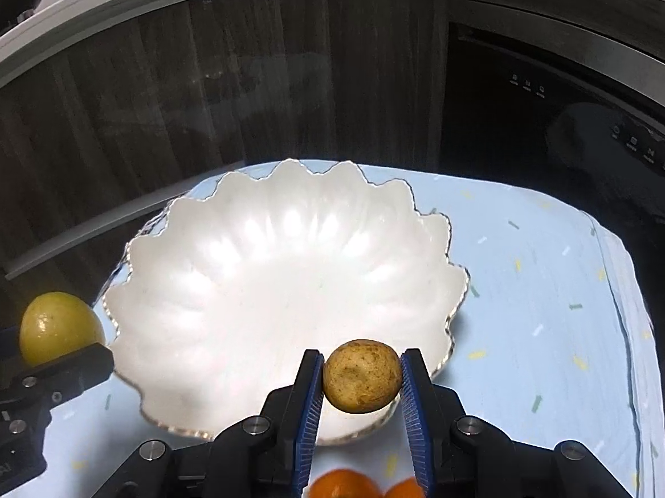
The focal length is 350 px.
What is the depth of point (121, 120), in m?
0.427
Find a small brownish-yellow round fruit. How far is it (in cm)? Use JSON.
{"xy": [363, 375], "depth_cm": 10.5}
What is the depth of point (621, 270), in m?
0.296
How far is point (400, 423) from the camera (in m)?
0.230
